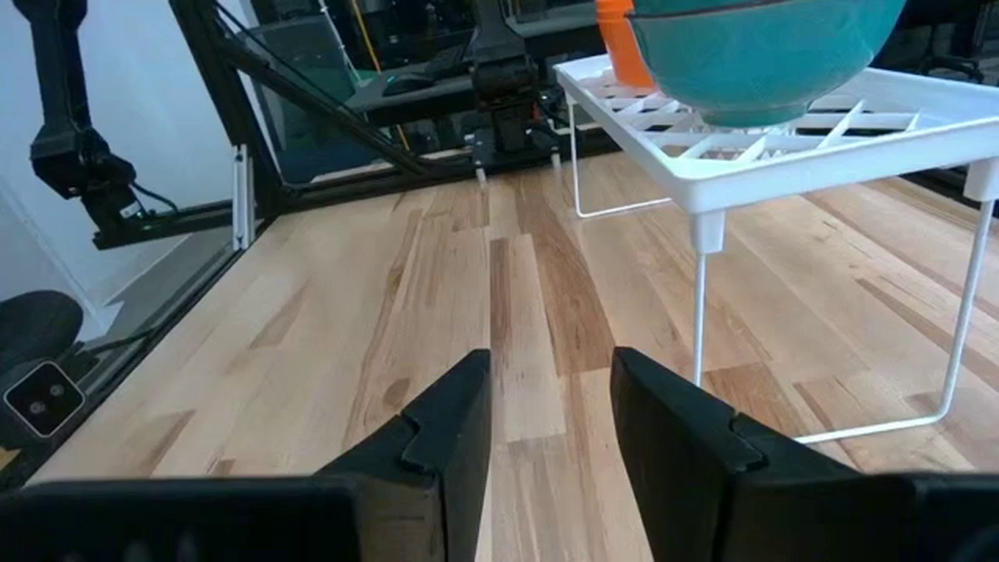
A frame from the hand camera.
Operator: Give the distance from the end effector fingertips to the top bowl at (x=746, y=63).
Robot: 163 mm.
